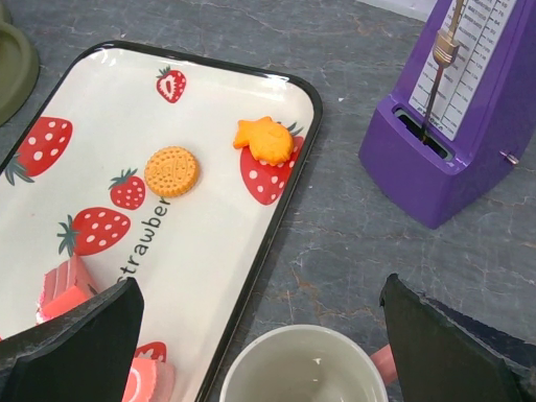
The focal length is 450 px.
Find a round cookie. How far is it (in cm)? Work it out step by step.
Pixel: (171, 167)
Opposite edges: (152, 191), (190, 153)
Size in pixels = √((190 − 152)² + (191 − 153)²) = 54 px
Actual size ≈ 4.6 cm
Depth = focal length × actual size ÷ size in pixels = 450 × 4.6 ÷ 54 = 38.3 cm
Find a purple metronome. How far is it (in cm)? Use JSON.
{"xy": [479, 68], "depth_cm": 25.4}
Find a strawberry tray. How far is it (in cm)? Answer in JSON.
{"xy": [143, 99], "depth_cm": 44.2}
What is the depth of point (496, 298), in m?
0.325
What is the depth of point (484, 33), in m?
0.239
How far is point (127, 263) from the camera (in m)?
0.370
